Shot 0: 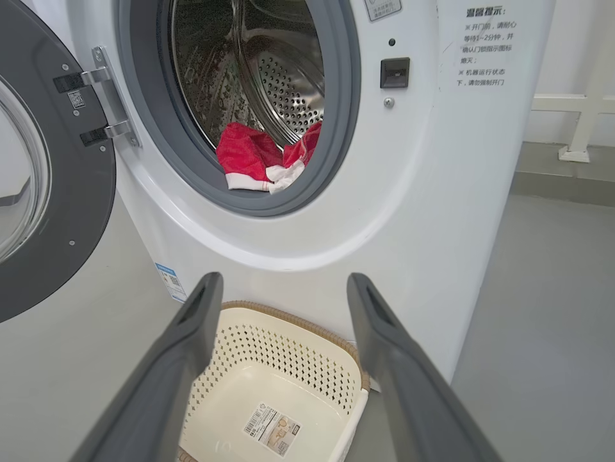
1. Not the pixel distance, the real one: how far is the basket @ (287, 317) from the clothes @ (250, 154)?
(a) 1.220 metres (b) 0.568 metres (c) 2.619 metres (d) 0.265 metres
(d)
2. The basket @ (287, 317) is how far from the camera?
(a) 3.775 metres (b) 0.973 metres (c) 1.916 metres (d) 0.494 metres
(d)
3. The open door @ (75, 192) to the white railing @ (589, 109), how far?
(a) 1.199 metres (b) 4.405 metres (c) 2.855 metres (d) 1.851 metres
(a)
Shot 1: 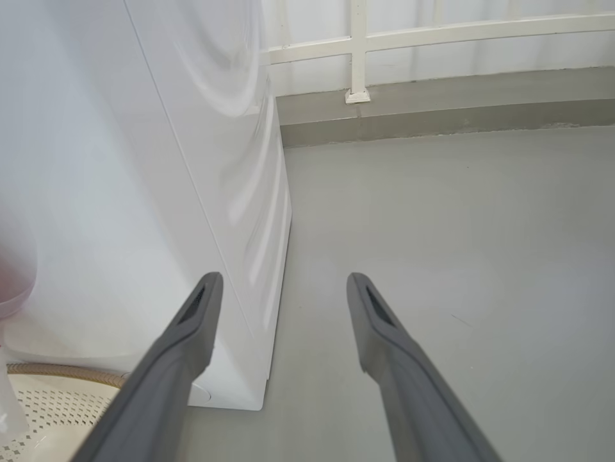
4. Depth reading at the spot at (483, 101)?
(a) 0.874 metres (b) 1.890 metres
(a)
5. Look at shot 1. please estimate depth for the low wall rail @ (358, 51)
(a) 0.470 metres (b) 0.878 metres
(b)
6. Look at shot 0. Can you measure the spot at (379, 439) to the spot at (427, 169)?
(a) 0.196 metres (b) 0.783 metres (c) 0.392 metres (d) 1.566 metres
(c)
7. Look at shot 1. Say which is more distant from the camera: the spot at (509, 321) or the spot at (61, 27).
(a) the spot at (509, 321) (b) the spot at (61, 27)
(a)
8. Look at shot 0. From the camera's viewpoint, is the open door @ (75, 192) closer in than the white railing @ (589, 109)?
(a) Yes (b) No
(a)
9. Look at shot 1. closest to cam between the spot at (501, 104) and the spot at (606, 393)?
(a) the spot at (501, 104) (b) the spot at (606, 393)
(b)
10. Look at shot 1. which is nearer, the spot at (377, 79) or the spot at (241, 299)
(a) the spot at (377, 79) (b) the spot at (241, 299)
(b)
